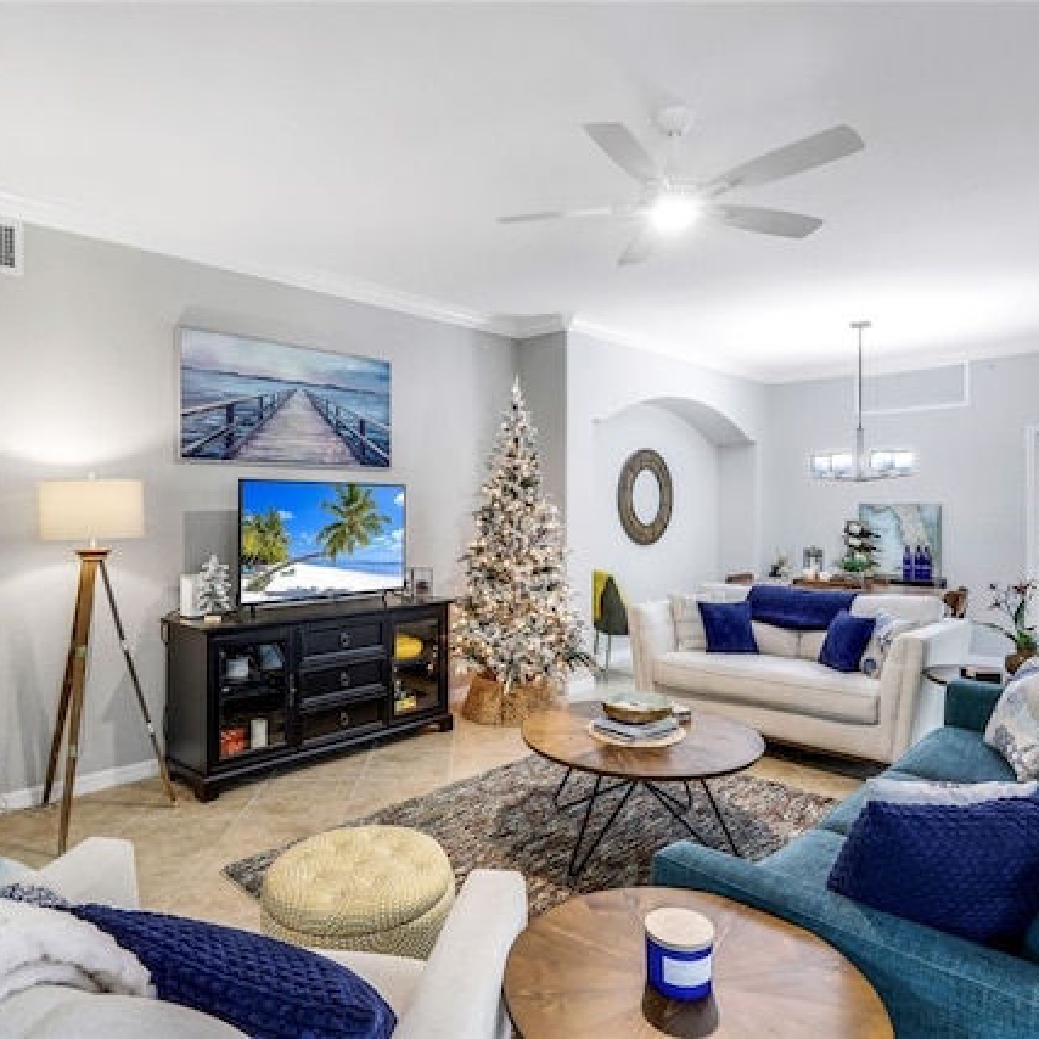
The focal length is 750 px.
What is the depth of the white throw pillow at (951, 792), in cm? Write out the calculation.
Opposite edges: (863, 786), (1036, 792)
True span ≈ 39.0 cm
Apparent span = √((1036 - 863)² + (792 - 786)²) = 173 px
Depth = focal length × true span / apparent span = 750 × 39.0 / 173 = 169.1 cm
